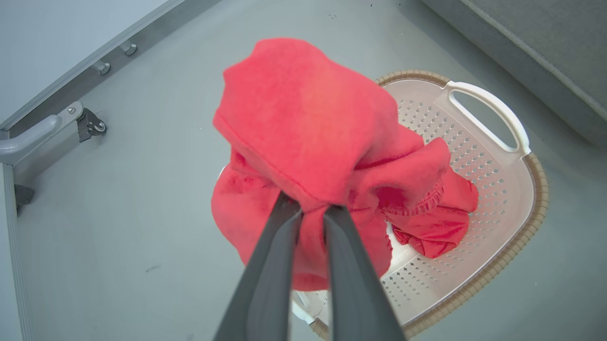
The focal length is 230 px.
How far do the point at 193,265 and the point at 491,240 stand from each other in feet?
1.51

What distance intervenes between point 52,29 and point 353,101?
0.70m

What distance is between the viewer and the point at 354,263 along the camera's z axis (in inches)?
2.45

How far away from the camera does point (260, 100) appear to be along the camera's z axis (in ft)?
0.28

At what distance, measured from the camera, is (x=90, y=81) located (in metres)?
0.61

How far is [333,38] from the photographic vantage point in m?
0.52

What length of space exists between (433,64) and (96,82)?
2.755ft

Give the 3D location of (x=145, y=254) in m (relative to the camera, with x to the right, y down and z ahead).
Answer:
(-0.311, 0.180, 0.445)

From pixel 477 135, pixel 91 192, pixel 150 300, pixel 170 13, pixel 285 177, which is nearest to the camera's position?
pixel 285 177

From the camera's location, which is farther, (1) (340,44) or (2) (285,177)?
(1) (340,44)

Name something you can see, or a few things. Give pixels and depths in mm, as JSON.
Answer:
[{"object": "clothing", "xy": [303, 122], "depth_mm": 85}]

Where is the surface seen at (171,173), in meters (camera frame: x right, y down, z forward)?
(-0.278, 0.022, 0.487)

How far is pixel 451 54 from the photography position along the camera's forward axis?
45.9 cm

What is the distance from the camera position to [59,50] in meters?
0.48

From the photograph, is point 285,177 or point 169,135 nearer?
point 285,177

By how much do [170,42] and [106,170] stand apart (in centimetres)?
36.4

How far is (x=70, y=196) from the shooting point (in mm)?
513

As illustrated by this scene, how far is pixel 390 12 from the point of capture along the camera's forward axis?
1.686 ft
